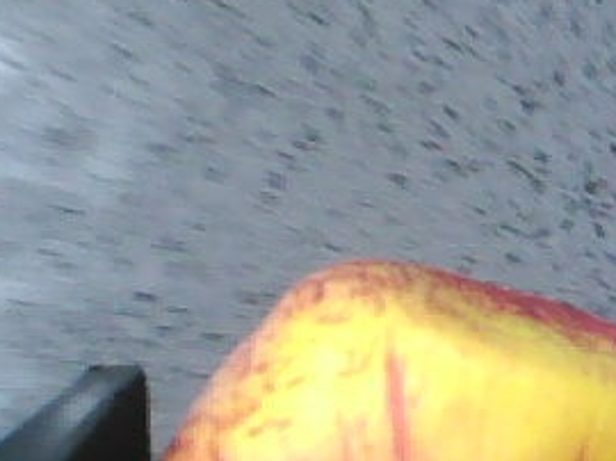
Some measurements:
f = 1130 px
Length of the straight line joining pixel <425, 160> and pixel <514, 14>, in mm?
Close to 36 mm.
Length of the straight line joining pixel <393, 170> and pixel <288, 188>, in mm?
Close to 21 mm.
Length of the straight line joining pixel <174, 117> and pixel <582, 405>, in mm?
Close to 160 mm.
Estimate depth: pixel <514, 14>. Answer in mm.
227 mm or so.
